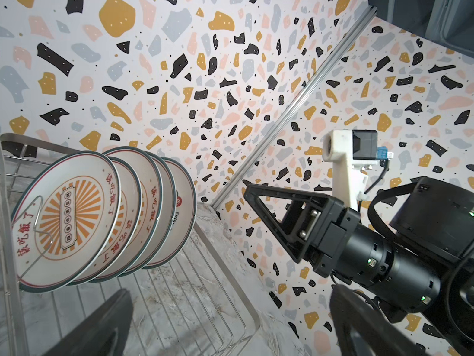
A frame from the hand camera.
Is the pixel column number of the plate at (60, 243) higher than that of the image's centre column?
No.
Should someone behind the camera, looking the same way, grab the plate at (60, 243) with their right or left hand to avoid reaching across their body?
Left.
